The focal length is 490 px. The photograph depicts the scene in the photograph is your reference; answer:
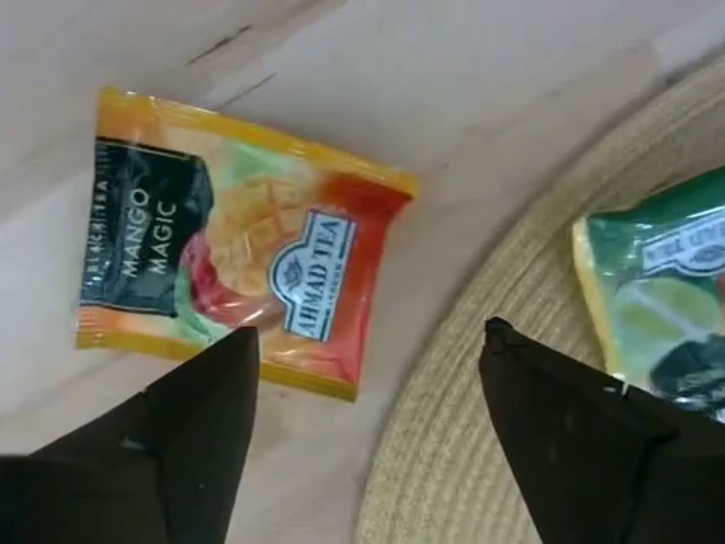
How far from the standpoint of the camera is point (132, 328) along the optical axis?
0.408ft

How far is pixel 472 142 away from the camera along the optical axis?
12.7 centimetres

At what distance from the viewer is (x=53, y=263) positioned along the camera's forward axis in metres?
0.12

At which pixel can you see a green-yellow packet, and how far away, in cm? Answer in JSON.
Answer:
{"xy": [698, 295], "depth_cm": 13.5}

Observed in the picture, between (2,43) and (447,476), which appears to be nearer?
(2,43)

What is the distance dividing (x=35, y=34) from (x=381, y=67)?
8.4cm

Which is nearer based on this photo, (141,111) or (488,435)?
(141,111)

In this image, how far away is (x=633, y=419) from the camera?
0.07 metres

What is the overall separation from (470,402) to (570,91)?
0.09 metres

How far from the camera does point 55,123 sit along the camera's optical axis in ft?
0.38

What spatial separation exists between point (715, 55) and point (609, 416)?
11.2cm

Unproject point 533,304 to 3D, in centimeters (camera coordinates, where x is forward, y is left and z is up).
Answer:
(13.7, -4.6, -0.9)

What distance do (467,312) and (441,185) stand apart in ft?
0.11

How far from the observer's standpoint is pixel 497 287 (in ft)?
0.44

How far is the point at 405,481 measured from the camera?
0.14 metres

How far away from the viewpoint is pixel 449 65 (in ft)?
0.40

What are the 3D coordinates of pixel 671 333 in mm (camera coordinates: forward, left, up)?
(138, -84, -17)
